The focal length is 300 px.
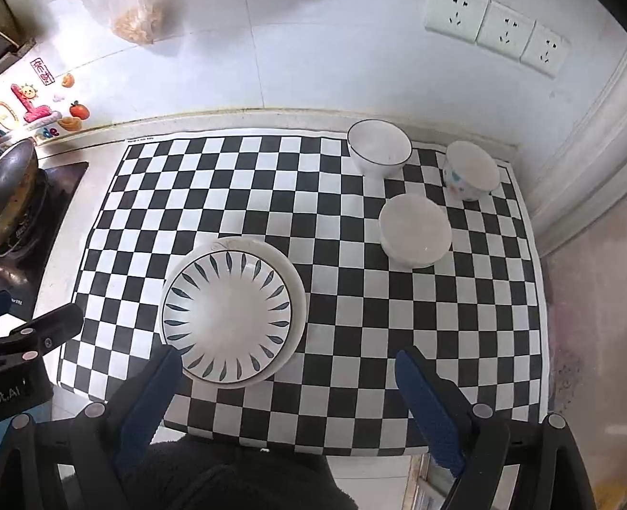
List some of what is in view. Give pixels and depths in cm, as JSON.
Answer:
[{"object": "plain white bowl", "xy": [416, 231], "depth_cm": 41.7}, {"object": "dark-rimmed bowl", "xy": [379, 148], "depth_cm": 51.8}, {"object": "painted bowl", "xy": [470, 171], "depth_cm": 46.2}]

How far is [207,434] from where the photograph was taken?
343 mm

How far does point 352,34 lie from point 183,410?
24.63 inches

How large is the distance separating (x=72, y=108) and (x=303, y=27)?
0.556 metres

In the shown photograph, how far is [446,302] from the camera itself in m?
0.431

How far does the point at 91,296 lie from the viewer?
41.5 cm

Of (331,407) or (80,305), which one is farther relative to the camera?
(80,305)

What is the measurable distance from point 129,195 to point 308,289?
40.0 centimetres

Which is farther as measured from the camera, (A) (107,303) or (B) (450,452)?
(A) (107,303)

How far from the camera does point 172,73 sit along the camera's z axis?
16.96 inches

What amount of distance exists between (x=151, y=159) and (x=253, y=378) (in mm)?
489

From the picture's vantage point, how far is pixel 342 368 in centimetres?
39.1

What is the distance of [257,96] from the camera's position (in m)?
0.500

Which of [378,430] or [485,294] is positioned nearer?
[378,430]

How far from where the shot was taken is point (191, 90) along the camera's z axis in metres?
0.474

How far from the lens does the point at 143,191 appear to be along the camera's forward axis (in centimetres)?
50.1

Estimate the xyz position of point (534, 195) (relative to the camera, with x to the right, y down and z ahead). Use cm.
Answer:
(49.5, -13.6, 51.2)

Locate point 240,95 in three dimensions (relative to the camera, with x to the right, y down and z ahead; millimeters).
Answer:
(-134, -309, 497)
